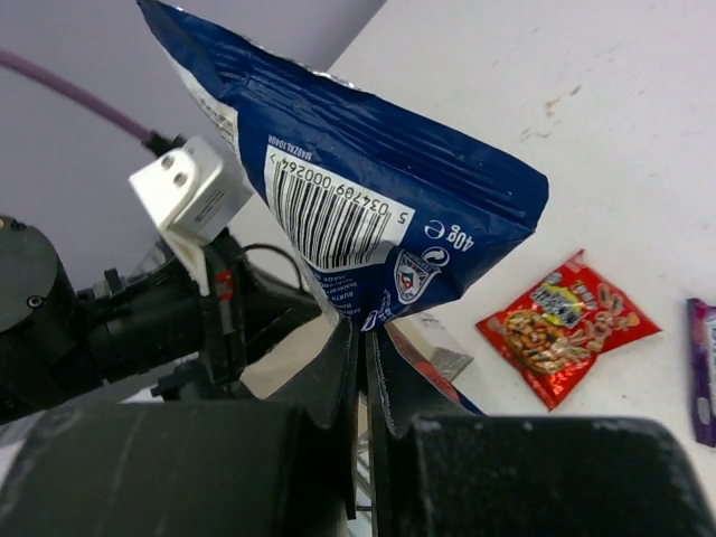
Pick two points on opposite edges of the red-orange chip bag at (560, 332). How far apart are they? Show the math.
True size ~ 13.0 cm
Edge pixels: (515, 366), (619, 290)
Apparent size = sqrt((619 - 515)**2 + (366 - 290)**2) = 129 px
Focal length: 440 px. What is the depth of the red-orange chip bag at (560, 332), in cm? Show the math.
Depth = focal length * true size / apparent size = 440 * 13.0 / 129 = 44.3 cm
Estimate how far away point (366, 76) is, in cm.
62.9
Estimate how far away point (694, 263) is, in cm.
44.9
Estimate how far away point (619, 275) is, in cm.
47.0
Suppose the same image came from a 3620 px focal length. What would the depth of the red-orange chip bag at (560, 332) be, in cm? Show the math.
Depth = focal length * true size / apparent size = 3620 * 13.0 / 129 = 364.8 cm
